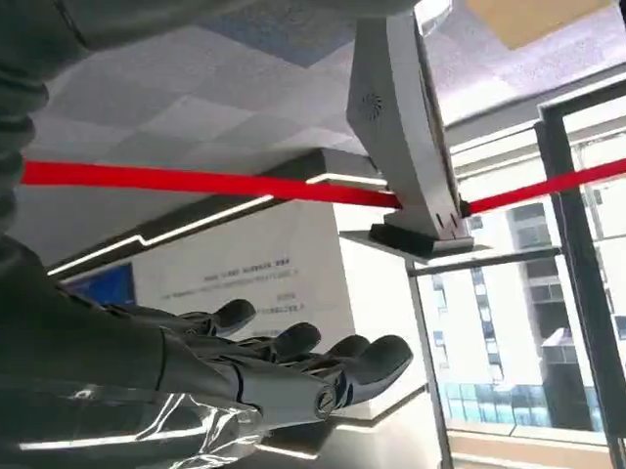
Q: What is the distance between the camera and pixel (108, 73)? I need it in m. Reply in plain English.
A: 1.87 m, roughly.
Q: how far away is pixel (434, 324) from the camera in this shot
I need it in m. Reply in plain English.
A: 3.80 m.
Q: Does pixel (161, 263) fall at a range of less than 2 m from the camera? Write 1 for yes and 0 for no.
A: 0
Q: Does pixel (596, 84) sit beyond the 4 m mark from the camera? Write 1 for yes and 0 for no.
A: 0
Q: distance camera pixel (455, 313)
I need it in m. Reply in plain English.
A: About 3.69 m from the camera.
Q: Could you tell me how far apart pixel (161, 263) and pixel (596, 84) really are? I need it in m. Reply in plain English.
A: Roughly 4.25 m.
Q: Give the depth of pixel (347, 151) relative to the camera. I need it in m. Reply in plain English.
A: 3.49 m or so.
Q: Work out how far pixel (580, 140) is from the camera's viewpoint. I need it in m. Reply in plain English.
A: 3.16 m from the camera.
